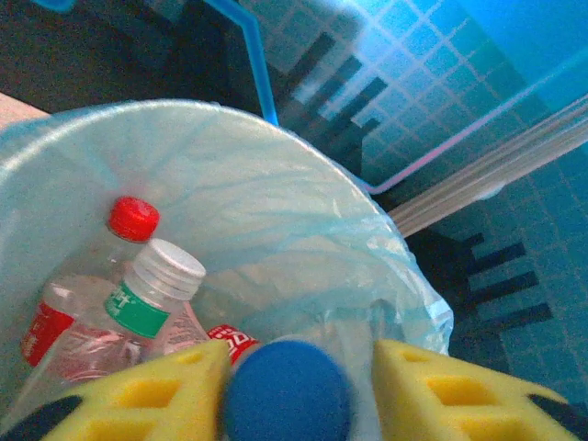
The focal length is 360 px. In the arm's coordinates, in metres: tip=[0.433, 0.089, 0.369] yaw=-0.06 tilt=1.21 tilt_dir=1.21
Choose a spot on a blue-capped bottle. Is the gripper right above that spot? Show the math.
Blue-capped bottle: pixel (287, 395)
Spot straight below the gripper: (300, 357)
Error right in the picture ~ -0.009 m
Error up in the picture ~ -0.012 m
Picture right, in the arm's axes = (cos(yaw), sin(yaw)) = (cos(-0.06), sin(-0.06)) = (0.998, -0.060)
Picture up, in the arm's axes = (-sin(yaw), cos(yaw)) = (0.060, 0.998)
Move = error right * picture right + error up * picture up = -0.009 * (0.998, -0.060) + (-0.012) * (0.060, 0.998) = (-0.010, -0.011) m
Target = tip + move = (0.433, 0.089) + (-0.010, -0.011) = (0.423, 0.078) m
Distance to move = sqrt((-0.010)**2 + (-0.011)**2) = 0.015 m
Lined up (within 0.02 m)? 0.015 < 0.02, so yes
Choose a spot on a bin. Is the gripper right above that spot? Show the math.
Bin: pixel (304, 212)
Spot straight below the gripper: (300, 357)
Error right in the picture ~ 0.080 m
Error up in the picture ~ 0.148 m
Picture right, in the arm's axes = (cos(yaw), sin(yaw)) = (cos(-0.06), sin(-0.06)) = (0.998, -0.060)
Picture up, in the arm's axes = (-sin(yaw), cos(yaw)) = (0.060, 0.998)
Move = error right * picture right + error up * picture up = 0.080 * (0.998, -0.060) + 0.148 * (0.060, 0.998) = (0.089, 0.143) m
Target = tip + move = (0.433, 0.089) + (0.089, 0.143) = (0.522, 0.232) m
Distance to move = sqrt(0.089**2 + 0.143**2) = 0.168 m
Lined up (within 0.02 m)? 0.168 >= 0.02, so no
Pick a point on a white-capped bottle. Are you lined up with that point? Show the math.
White-capped bottle: pixel (163, 268)
Spot straight below the gripper: (300, 357)
Error right in the picture ~ -0.010 m
Error up in the picture ~ 0.073 m
Picture right, in the arm's axes = (cos(yaw), sin(yaw)) = (cos(-0.06), sin(-0.06)) = (0.998, -0.060)
Picture up, in the arm's axes = (-sin(yaw), cos(yaw)) = (0.060, 0.998)
Move = error right * picture right + error up * picture up = -0.010 * (0.998, -0.060) + 0.073 * (0.060, 0.998) = (-0.006, 0.073) m
Target = tip + move = (0.433, 0.089) + (-0.006, 0.073) = (0.427, 0.162) m
Distance to move = sqrt((-0.006)**2 + 0.073**2) = 0.073 m
Lined up (within 0.02 m)? 0.073 >= 0.02, so no
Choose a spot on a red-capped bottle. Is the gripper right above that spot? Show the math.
Red-capped bottle: pixel (134, 219)
Spot straight below the gripper: (300, 357)
Error right in the picture ~ -0.030 m
Error up in the picture ~ 0.113 m
Picture right, in the arm's axes = (cos(yaw), sin(yaw)) = (cos(-0.06), sin(-0.06)) = (0.998, -0.060)
Picture up, in the arm's axes = (-sin(yaw), cos(yaw)) = (0.060, 0.998)
Move = error right * picture right + error up * picture up = -0.030 * (0.998, -0.060) + 0.113 * (0.060, 0.998) = (-0.023, 0.115) m
Target = tip + move = (0.433, 0.089) + (-0.023, 0.115) = (0.410, 0.204) m
Distance to move = sqrt((-0.023)**2 + 0.115**2) = 0.117 m
Lined up (within 0.02 m)? 0.117 >= 0.02, so no
